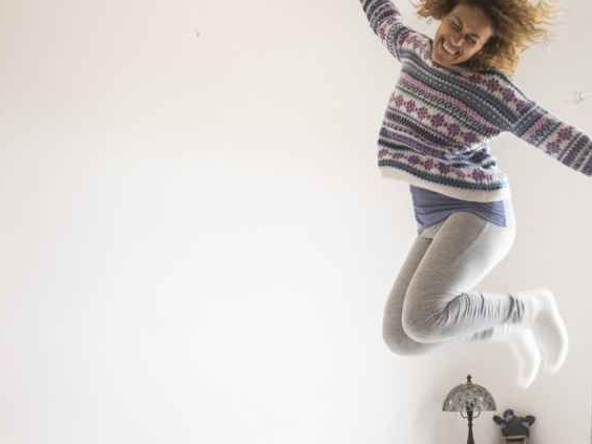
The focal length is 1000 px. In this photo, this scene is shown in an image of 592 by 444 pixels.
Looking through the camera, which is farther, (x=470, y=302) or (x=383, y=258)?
(x=383, y=258)

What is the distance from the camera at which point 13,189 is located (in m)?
3.36

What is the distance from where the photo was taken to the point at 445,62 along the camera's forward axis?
2.23 meters

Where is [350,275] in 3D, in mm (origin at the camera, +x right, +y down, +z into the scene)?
(230, 227, 4260)

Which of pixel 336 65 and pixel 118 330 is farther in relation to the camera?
pixel 336 65

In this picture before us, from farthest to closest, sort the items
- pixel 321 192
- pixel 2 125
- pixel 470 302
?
1. pixel 321 192
2. pixel 2 125
3. pixel 470 302

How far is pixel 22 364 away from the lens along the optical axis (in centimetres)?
331

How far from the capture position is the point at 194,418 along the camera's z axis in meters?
3.69

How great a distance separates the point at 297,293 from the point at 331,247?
28 cm

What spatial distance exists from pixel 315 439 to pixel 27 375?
1.23 m

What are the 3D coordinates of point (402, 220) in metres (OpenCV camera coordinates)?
(0.48, 0.00, 4.52)

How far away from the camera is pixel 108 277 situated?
354 centimetres

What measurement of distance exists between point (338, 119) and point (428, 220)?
205 centimetres

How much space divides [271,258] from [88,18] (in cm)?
115

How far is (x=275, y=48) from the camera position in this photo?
163 inches

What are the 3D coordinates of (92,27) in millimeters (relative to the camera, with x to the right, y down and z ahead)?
(-729, -698, 3627)

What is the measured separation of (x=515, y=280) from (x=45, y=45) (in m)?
2.30

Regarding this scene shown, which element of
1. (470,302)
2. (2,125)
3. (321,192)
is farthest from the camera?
(321,192)

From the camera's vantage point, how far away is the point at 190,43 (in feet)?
12.7

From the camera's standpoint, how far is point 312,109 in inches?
167

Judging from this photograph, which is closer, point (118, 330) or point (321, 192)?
point (118, 330)

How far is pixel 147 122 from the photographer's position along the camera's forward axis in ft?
12.2

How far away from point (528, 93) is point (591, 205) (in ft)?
2.15
